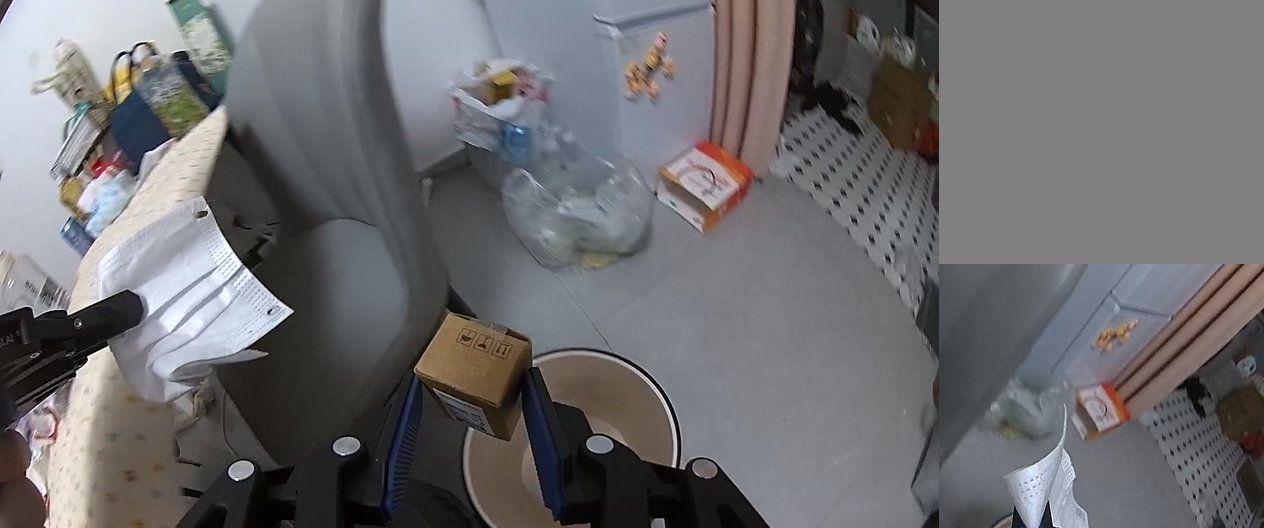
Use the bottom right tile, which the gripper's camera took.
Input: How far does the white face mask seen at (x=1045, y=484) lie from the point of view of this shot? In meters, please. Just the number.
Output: 0.11
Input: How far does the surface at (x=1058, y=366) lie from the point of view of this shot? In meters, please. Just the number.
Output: 1.05
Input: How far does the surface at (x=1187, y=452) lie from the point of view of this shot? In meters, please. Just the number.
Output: 1.75
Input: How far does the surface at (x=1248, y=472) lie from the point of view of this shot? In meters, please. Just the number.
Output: 2.35
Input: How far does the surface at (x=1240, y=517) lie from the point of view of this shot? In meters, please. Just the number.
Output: 1.82
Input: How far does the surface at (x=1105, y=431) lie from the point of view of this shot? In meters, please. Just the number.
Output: 1.30
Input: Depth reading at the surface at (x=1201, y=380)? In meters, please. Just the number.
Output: 2.67
